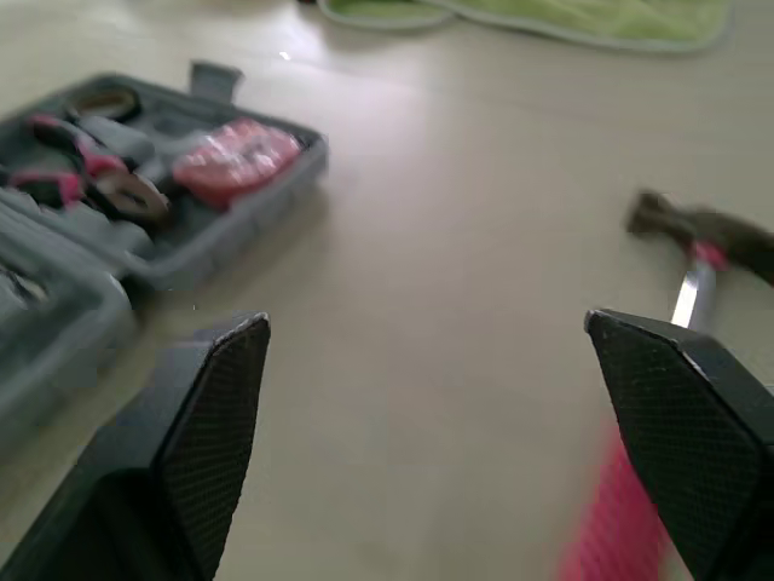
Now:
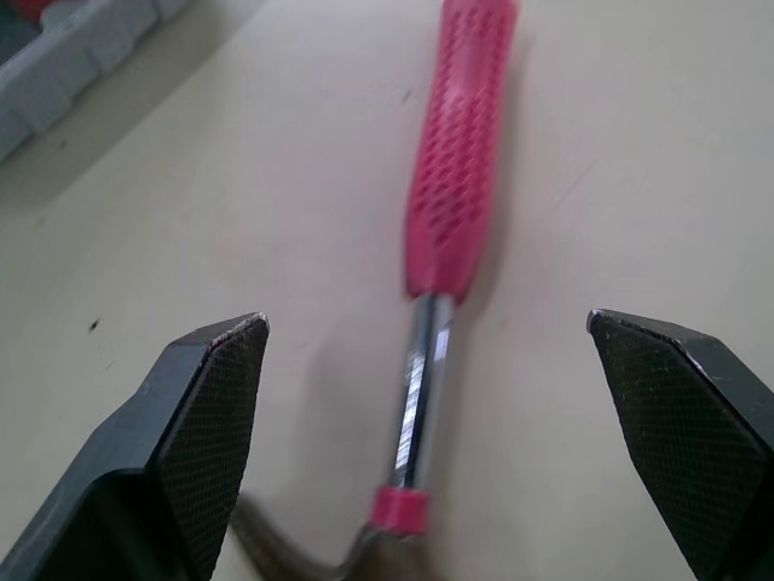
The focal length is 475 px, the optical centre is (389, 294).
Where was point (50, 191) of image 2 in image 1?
[228, 293]
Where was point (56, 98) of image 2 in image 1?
[235, 241]
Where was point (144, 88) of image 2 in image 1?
[284, 234]
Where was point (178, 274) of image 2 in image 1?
[311, 334]
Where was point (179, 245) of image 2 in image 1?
[311, 317]
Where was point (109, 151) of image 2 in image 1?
[264, 269]
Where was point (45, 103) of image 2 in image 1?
[229, 244]
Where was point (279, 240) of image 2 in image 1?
[376, 310]
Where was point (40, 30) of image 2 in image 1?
[228, 208]
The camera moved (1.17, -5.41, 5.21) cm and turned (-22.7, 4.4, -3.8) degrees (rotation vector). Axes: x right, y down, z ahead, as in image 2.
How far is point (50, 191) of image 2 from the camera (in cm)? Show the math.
Same point in image 1: (228, 293)
Lens distortion: small
Corrected for the turn = (228, 293) rotated by (22.7, -4.4, 3.8) degrees = (176, 77)
Shift in x = 176 − 50 = 126 px
Pixels from centre = 176 − 389 = -213 px
Depth = (focal length × move right − pixels from centre × move ahead) ÷ shift = (475 × 1.17 − (-213) × 5.21) ÷ 126 = (555.75 − (-1109.73)) ÷ 126 = 1665.48 ÷ 126 = 13.2 cm
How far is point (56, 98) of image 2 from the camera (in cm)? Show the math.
Same point in image 1: (235, 241)
Lens distortion: small
Corrected for the turn = (235, 241) rotated by (22.7, -4.4, 3.8) degrees = (179, 10)
Shift in x = 179 − 56 = 123 px
Pixels from centre = 179 − 389 = -210 px
Depth = (focal length × move right − pixels from centre × move ahead) ÷ shift = (475 × 1.17 − (-210) × 5.21) ÷ 123 = (555.75 − (-1094.1)) ÷ 123 = 1649.85 ÷ 123 = 13.4 cm
